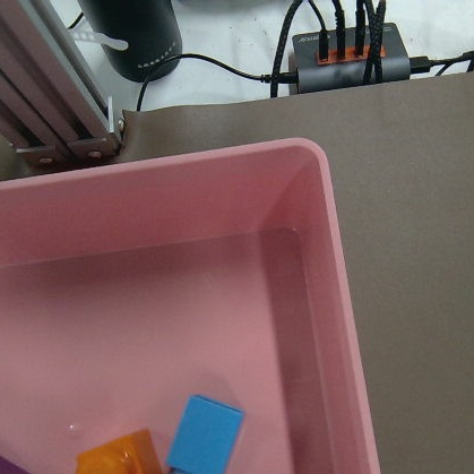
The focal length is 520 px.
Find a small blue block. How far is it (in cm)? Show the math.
Pixel: (203, 446)
Edge pixels: (172, 446), (226, 465)
Size in pixels = sqrt((226 - 172)**2 + (465 - 446)**2) = 57 px
Actual size ~ 3.0 cm
Depth = focal length * actual size / size in pixels = 520 * 3.0 / 57 = 27.4 cm
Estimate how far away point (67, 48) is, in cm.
27.7
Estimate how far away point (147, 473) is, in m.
0.278
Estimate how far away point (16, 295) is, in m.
0.340
